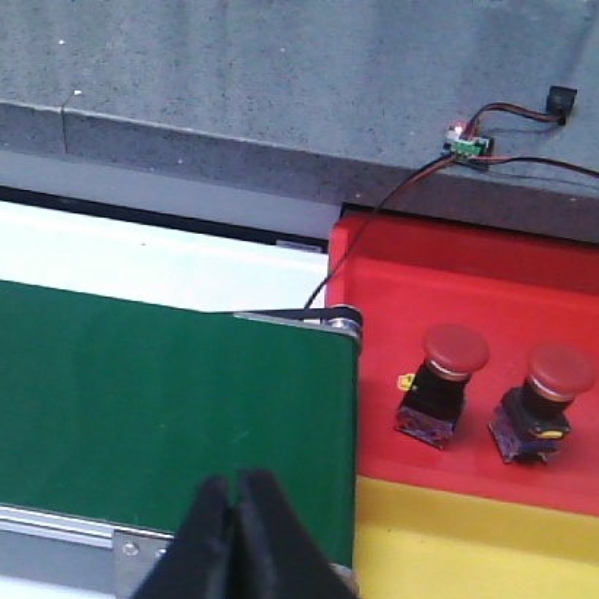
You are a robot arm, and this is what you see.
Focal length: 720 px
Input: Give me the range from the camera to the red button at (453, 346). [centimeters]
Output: Roughly 41.7 cm.
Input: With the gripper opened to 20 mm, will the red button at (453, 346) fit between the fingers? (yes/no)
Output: no
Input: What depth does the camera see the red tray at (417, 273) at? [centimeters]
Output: Roughly 58.3 cm from the viewpoint.
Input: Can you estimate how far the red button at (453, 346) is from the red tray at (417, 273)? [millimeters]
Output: About 176 mm.
